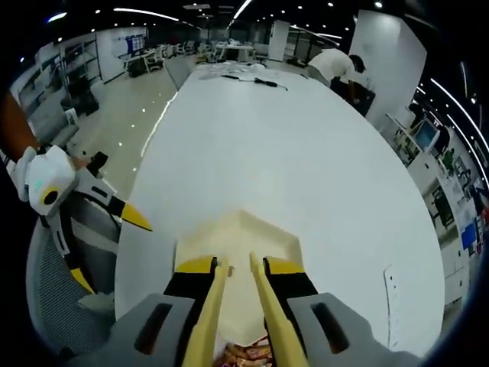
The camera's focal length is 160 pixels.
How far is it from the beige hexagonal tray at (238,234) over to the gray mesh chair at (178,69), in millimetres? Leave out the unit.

996

